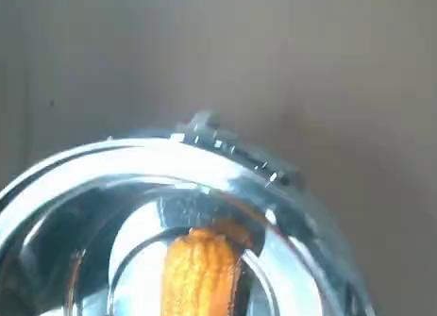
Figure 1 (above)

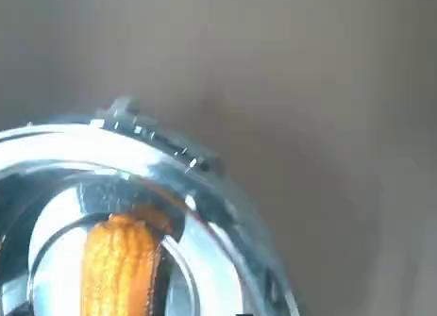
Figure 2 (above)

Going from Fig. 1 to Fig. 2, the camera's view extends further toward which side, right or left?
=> right
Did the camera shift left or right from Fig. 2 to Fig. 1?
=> left
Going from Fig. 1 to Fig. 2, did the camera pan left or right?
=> right
